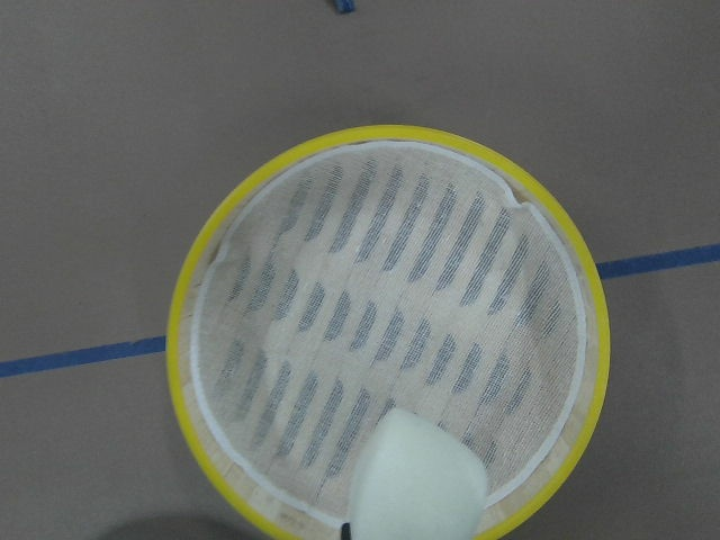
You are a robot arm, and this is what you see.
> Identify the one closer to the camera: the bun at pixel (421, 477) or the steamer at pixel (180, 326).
The bun.
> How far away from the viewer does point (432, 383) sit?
29.9cm.
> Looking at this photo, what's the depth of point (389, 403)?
30.1cm.
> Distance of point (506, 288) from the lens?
29.1cm.
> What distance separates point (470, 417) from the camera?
29.7cm.
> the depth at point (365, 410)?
30.3cm.
